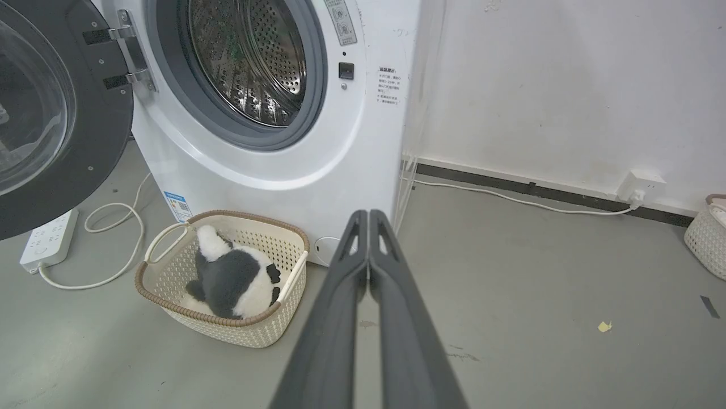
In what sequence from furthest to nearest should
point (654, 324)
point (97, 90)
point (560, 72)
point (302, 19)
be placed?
point (560, 72) → point (654, 324) → point (97, 90) → point (302, 19)

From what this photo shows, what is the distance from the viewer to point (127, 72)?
0.486 m

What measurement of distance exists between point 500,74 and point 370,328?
75.5 cm

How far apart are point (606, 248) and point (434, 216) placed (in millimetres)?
501

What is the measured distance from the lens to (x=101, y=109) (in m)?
0.470

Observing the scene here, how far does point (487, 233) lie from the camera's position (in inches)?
32.63

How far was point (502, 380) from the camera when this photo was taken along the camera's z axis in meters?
0.524

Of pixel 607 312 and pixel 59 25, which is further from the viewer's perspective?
pixel 607 312

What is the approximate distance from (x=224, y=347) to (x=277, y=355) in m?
0.109

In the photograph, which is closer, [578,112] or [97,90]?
[97,90]

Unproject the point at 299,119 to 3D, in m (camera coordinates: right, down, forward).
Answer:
(-0.104, -0.139, 0.471)

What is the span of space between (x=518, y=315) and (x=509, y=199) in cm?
45.0

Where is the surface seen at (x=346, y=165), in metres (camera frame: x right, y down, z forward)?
(-0.025, -0.063, 0.472)

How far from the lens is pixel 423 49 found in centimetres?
39.3

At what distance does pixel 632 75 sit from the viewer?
2.241 ft

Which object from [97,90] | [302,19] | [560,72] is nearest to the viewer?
[302,19]

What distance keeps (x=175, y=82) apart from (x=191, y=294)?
44.3 centimetres

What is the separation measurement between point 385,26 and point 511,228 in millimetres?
731

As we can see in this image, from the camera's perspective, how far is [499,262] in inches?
29.41

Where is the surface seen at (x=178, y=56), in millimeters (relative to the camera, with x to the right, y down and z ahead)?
(-339, -271, 507)

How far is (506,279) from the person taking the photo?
701mm

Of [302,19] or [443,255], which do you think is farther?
[443,255]

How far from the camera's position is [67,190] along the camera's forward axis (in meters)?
0.480
